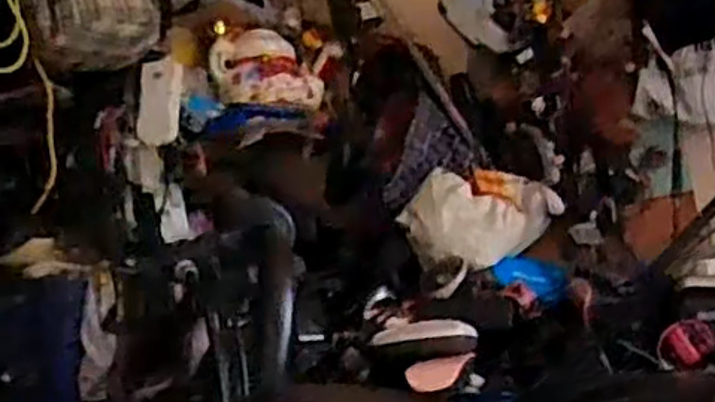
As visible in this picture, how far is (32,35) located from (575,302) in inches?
42.36

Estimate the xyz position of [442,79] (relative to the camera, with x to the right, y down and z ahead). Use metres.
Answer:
(0.204, -0.287, 2.081)

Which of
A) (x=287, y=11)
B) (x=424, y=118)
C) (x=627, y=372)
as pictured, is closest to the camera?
(x=627, y=372)

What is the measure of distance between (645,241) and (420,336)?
0.603m

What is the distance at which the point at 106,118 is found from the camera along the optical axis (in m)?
1.842

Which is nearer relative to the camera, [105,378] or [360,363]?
[360,363]

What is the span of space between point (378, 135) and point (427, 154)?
0.483 ft

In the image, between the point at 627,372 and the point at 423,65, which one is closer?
the point at 627,372

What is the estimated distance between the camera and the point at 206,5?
212.2 centimetres

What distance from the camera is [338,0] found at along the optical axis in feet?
7.560

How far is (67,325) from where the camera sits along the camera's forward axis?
1.808 m

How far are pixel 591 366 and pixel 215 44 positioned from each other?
1.145 m

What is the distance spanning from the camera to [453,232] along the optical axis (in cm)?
173.3

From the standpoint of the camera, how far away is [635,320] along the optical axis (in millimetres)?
1828

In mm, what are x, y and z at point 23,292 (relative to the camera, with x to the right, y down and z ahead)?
(-650, 181, 1843)

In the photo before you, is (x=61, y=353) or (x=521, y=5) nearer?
(x=61, y=353)

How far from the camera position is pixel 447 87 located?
2.073 m

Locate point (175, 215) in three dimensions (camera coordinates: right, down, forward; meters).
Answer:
(-0.356, 0.030, 1.820)

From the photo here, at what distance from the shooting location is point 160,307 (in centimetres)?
179.8

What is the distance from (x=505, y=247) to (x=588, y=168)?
0.285 meters

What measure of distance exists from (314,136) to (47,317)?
0.638 meters

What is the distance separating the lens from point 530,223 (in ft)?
5.886

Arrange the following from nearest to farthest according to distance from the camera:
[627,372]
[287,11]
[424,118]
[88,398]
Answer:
1. [627,372]
2. [88,398]
3. [424,118]
4. [287,11]
